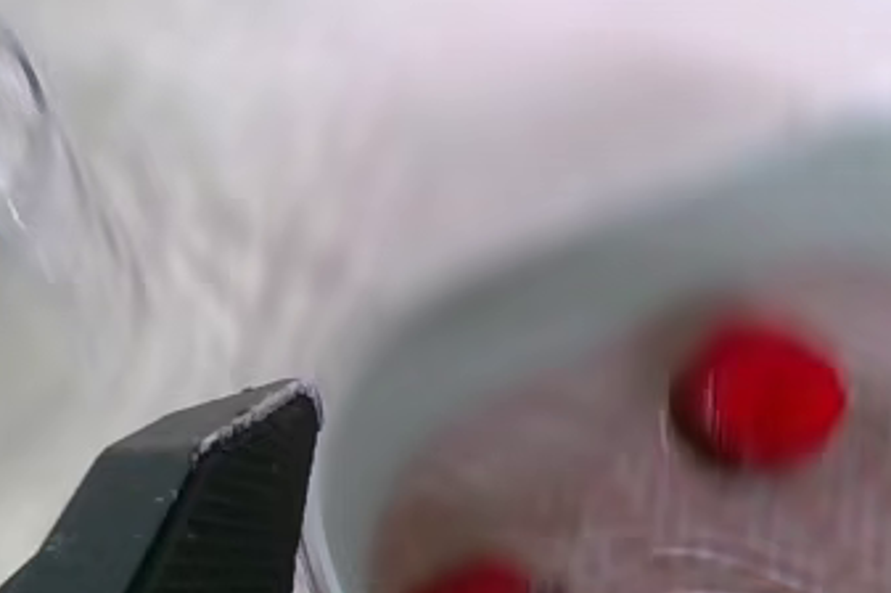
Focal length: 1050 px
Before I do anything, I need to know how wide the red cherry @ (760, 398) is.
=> 3.1 cm.
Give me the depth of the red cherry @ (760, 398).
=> 19.8 cm.
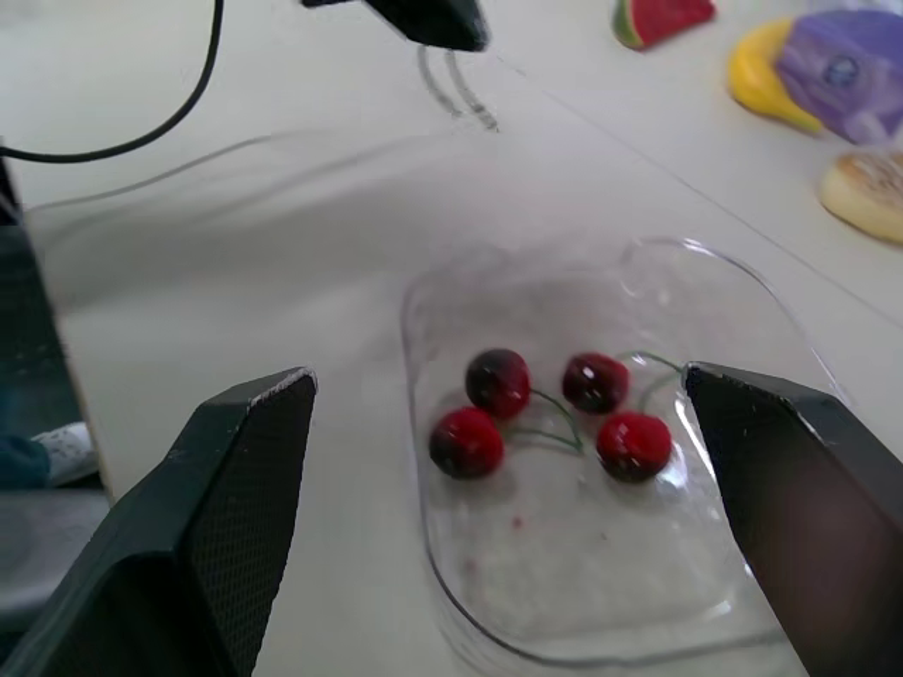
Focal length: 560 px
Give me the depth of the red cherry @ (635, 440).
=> 22.9 cm.
